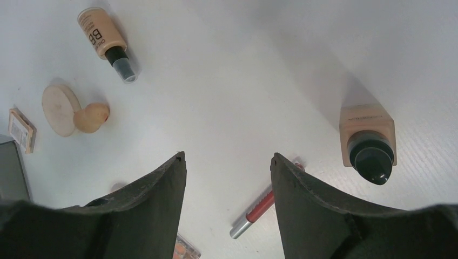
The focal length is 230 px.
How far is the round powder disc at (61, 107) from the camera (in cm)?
37.6
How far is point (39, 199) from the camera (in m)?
0.53
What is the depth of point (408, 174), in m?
0.20
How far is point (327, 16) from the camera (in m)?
0.20
